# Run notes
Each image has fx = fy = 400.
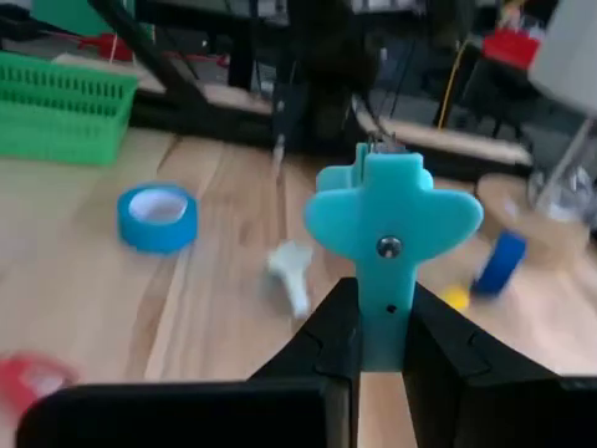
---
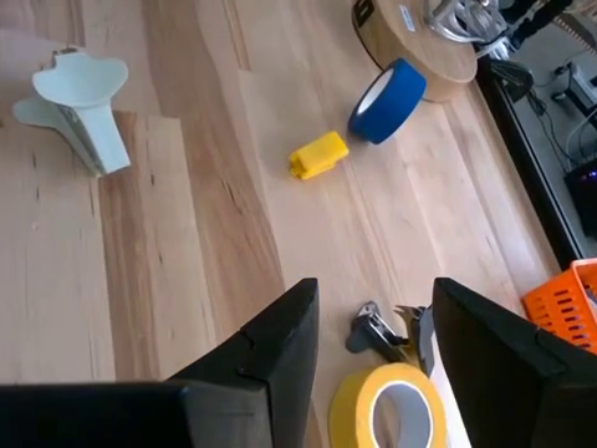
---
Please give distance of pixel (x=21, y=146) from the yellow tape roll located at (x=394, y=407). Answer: 23.4 centimeters
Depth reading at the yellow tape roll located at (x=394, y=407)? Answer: 23.2 centimeters
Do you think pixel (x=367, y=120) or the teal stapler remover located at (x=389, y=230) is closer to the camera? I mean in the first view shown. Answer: the teal stapler remover located at (x=389, y=230)
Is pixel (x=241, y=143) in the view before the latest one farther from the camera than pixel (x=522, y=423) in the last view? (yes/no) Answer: yes
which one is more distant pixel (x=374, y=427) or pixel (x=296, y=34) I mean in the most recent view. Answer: pixel (x=296, y=34)
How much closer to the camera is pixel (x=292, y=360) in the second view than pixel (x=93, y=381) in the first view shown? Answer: 16.9 centimeters
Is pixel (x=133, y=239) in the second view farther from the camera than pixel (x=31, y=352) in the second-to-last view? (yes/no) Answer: no
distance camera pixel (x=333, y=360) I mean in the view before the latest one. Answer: 6.4 centimeters
